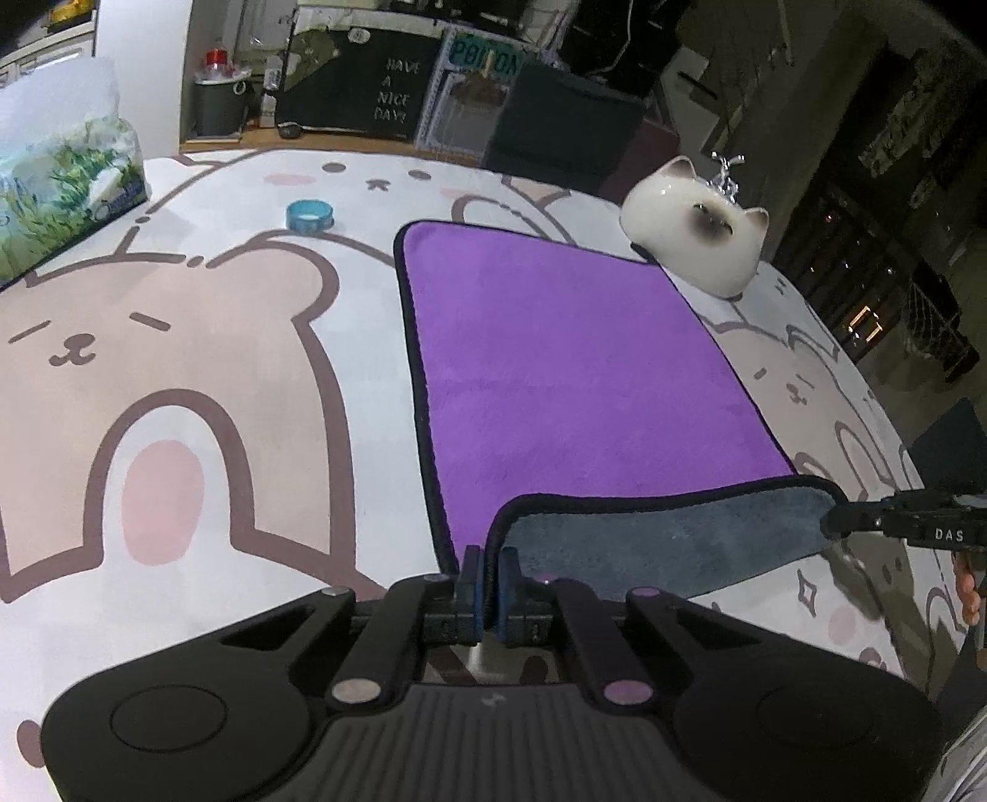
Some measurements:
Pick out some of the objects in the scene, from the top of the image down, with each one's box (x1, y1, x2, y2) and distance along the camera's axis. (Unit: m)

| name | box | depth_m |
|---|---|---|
| black letter board | [276, 28, 442, 141] | 1.382 |
| black chair | [482, 64, 645, 195] | 0.943 |
| white cat tissue box | [621, 156, 769, 299] | 0.423 |
| blue tape roll | [286, 200, 334, 234] | 0.300 |

